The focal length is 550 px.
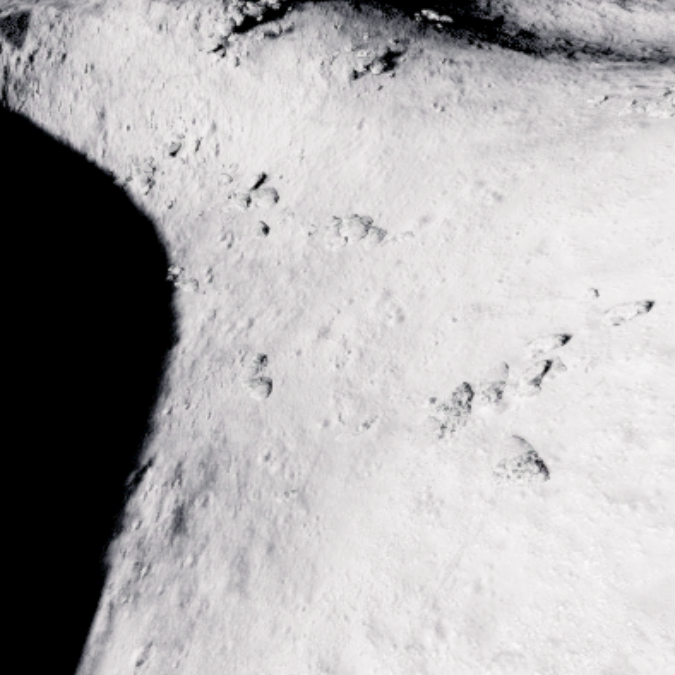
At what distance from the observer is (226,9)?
4692 centimetres

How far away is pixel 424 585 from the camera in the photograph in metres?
11.5

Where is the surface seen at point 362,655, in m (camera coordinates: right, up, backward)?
(0.51, -6.08, -10.93)

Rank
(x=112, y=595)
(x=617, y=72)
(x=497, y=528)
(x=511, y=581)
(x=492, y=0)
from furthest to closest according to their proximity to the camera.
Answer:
(x=492, y=0) > (x=617, y=72) > (x=112, y=595) > (x=497, y=528) > (x=511, y=581)

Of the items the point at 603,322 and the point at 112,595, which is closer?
the point at 603,322

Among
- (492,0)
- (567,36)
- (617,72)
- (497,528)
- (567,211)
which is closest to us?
(497,528)

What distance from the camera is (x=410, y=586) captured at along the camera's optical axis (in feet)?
38.3

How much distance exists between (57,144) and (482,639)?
155 ft

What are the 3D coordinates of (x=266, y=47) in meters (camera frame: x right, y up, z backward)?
(-5.78, 23.94, -43.97)

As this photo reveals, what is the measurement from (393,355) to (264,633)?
415 inches

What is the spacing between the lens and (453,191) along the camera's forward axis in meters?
28.1

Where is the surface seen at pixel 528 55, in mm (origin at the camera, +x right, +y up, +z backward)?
(14462, 21296, -39606)

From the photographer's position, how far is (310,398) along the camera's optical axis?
2090 centimetres

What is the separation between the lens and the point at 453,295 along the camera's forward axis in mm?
21366

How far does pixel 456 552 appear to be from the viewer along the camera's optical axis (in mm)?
11746

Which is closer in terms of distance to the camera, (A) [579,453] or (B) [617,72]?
(A) [579,453]

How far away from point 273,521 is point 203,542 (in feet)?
7.63

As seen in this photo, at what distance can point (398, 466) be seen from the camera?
15.2 m

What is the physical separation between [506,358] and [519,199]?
10.8 m

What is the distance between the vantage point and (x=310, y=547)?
14.4 m

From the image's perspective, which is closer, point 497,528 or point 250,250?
point 497,528

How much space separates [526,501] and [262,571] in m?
7.09

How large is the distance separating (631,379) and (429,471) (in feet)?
17.7
